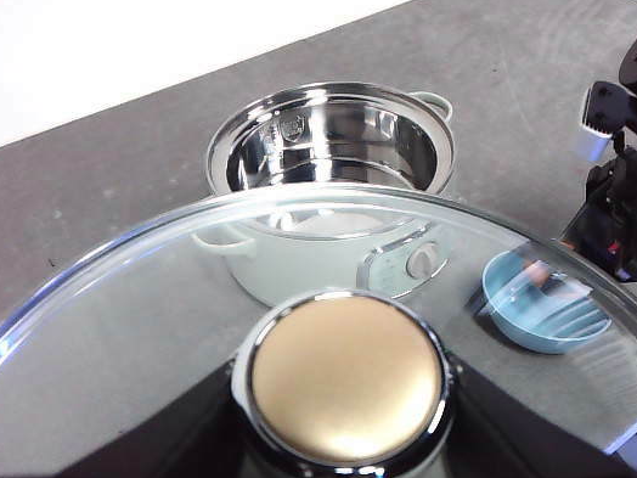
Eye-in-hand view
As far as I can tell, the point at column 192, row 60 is 90 cm from the camera.
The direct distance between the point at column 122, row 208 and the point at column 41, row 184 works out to 13 cm.
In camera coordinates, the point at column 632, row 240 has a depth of 42 cm.
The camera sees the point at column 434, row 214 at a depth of 19 cm.
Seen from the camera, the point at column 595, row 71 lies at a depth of 82 cm.
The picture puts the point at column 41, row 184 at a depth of 75 cm.
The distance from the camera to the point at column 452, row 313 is 52 cm.
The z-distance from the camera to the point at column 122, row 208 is 71 cm.
